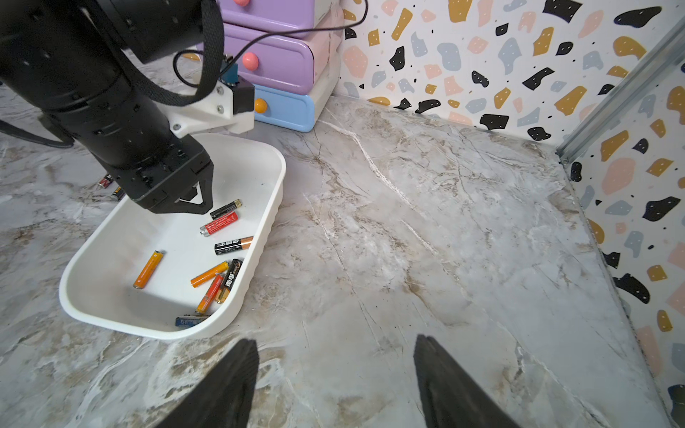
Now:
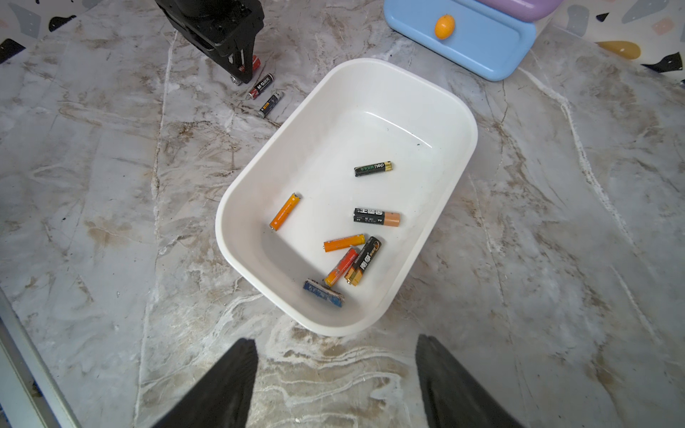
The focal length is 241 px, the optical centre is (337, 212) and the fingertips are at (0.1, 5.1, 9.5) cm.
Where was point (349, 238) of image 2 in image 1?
[214, 268]
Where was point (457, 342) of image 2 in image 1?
[318, 310]
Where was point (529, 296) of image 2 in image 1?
[359, 257]
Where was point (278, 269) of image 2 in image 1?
[147, 320]
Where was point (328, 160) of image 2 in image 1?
[187, 216]
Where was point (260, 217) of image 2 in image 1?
[122, 282]
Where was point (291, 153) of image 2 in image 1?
[144, 217]
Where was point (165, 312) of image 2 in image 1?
out of view
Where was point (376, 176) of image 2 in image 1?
[229, 214]
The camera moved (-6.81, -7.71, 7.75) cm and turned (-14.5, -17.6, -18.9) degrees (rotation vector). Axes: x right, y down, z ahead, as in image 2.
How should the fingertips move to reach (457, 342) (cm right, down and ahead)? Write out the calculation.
In image 1: (318, 310)
Lens distortion: small
With the camera's turn undone = (318, 310) rotated by (14.5, 17.6, 18.9) degrees = (371, 247)
Parallax in y = 247 - 342 = -95 px
Pixels from centre = 247 - 212 = 35 px
Depth = (focal length * move down - pixels from centre * move ahead) / parallax = (241 * (-7.71) - 35 * 7.75) / (-95) = (-1858.11 - 271.25) / (-95) = -2129.36 / (-95) = 22.4 cm
Right of the camera ~ 11.2 cm
Down from the camera ~ 11.3 cm
From the fingertips = (right, down, depth) - fingertips = (11.2, 11.3, 22.4) - (0.1, 5.1, 9.5) = (11.1, 6.2, 12.9) cm
Between the fingers? no
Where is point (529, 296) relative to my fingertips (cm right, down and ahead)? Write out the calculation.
In image 1: (359, 257)
Lens distortion: small
With the camera's turn undone = (359, 257) rotated by (14.5, 17.6, 18.9) degrees = (429, 215)
Parallax in x = 429 - 529 = -100 px
Pixels from centre = 429 - 337 = 92 px
Depth = (focal length * move right - pixels from centre * move ahead) / parallax = (241 * (-6.81) - 92 * 7.75) / (-100) = (-1641.21 - 713) / (-100) = -2354.21 / (-100) = 23.5 cm
Right of the camera ~ 18.8 cm
Down from the camera ~ 7.7 cm
From the fingertips = (right, down, depth) - fingertips = (18.8, 7.7, 23.5) - (0.1, 5.1, 9.5) = (18.7, 2.6, 14.0) cm
Between the fingers? no
